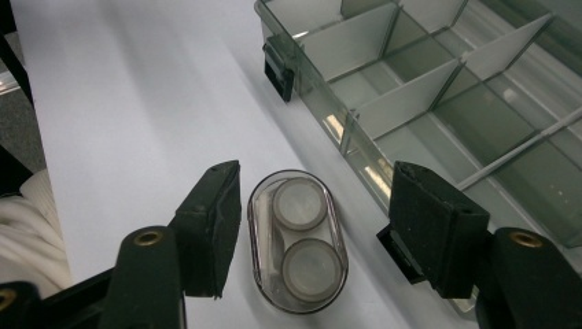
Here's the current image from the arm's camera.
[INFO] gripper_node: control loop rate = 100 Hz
Could you figure out which of the point at <439, 88> and the small oval case at <297, 240> is farther away?
Answer:
the point at <439, 88>
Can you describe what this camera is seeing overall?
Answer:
Two black gripper fingers are positioned on either side of a small clear oval container with two round shapes in it, resting on a white surface. A see-through organizer with divided compartments sits at the upper right. Some pale fabric shows at the left edge.
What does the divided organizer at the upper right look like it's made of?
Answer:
Clear plastic
What's the depth to the point at <246, 39> in m?
Answer:
0.210 meters
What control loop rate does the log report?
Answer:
100 Hz
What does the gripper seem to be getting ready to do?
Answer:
Pick up the small oval container
